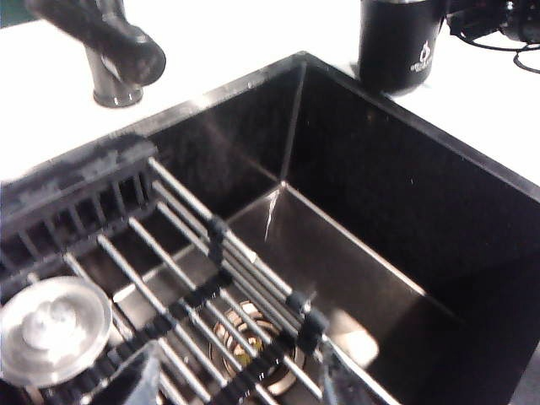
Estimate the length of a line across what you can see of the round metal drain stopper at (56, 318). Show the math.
Actual size: about 8.5 cm
Edges: (56, 277), (56, 384)
Apparent size = 384 - 277 = 107 px
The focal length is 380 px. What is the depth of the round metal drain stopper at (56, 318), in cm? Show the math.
Depth = focal length * actual size / apparent size = 380 * 8.5 / 107 = 30.2 cm
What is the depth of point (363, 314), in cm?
49.2
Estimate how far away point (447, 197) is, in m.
0.429
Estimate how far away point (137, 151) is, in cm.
34.1
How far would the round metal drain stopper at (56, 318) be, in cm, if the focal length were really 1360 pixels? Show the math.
Depth = focal length * actual size / apparent size = 1360 * 8.5 / 107 = 108.0 cm
